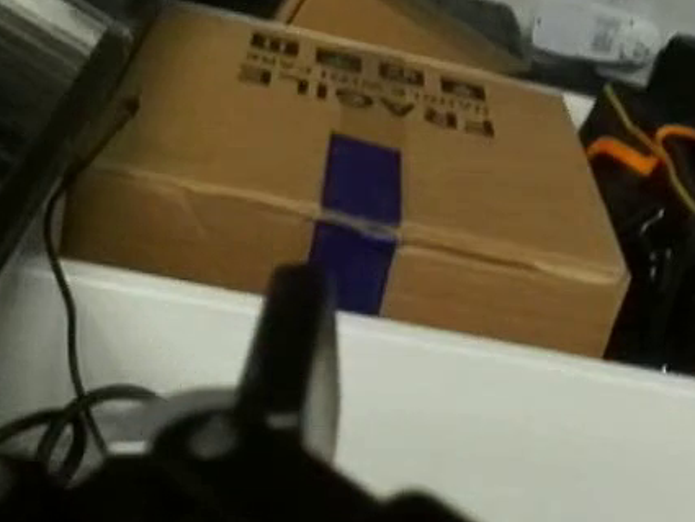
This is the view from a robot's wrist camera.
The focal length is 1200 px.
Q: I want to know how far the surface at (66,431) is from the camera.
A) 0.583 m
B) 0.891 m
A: A
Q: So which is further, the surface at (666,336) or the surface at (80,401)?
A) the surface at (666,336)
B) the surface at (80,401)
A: A
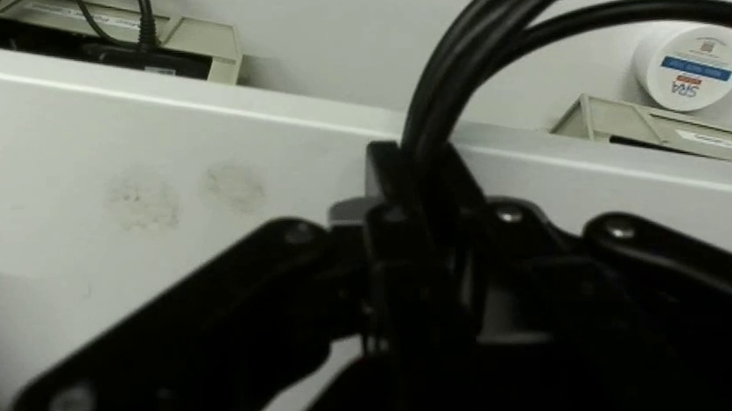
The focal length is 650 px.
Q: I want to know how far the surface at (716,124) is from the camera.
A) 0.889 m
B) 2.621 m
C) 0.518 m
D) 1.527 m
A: C
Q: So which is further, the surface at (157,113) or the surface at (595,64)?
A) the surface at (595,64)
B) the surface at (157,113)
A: A
